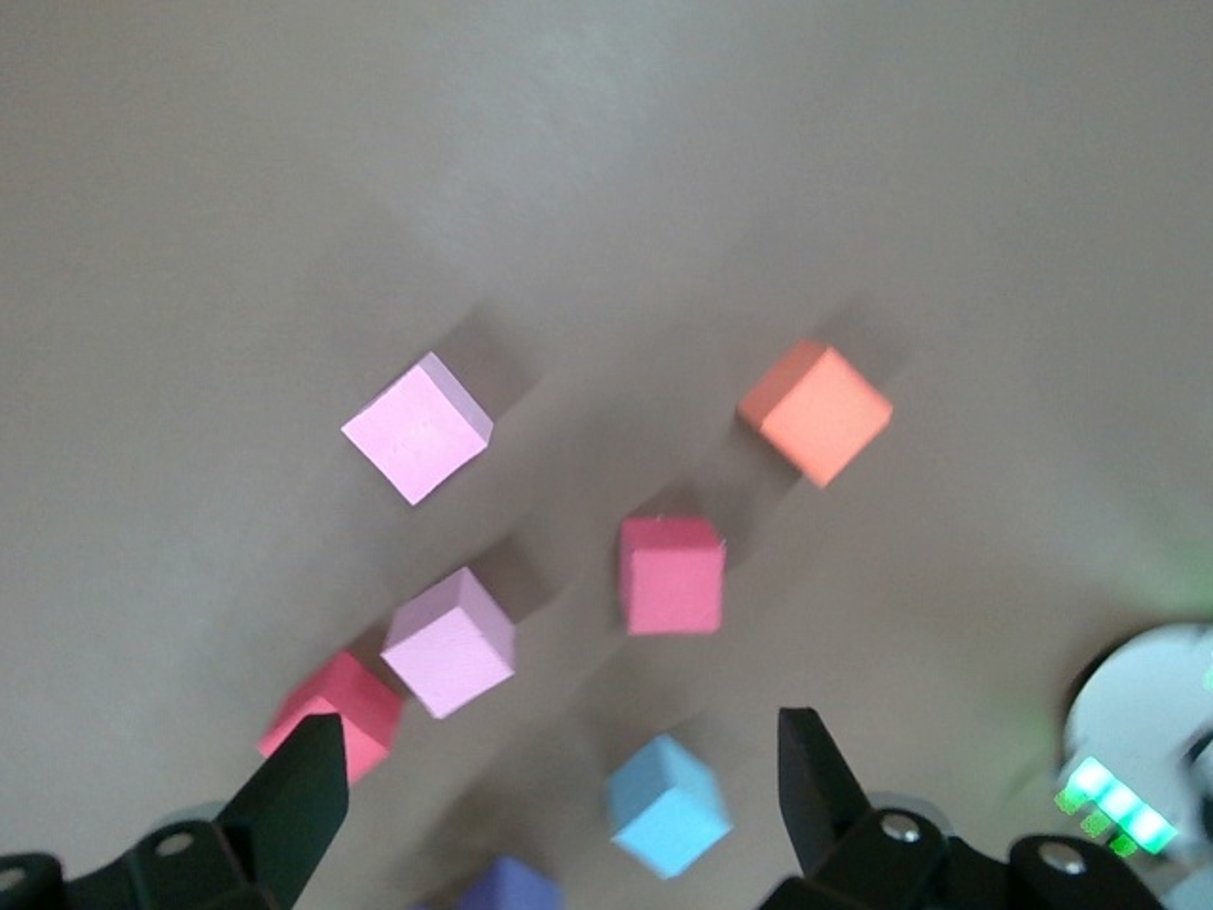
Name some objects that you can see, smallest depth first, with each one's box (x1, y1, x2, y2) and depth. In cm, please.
- pink cube: [343, 353, 493, 504], 42.7 cm
- orange cube: [739, 341, 893, 487], 44.8 cm
- pink cube: [383, 567, 516, 719], 46.5 cm
- pink cube: [620, 518, 726, 635], 46.7 cm
- pink cube: [258, 652, 404, 785], 50.2 cm
- blue cube: [608, 734, 732, 880], 51.7 cm

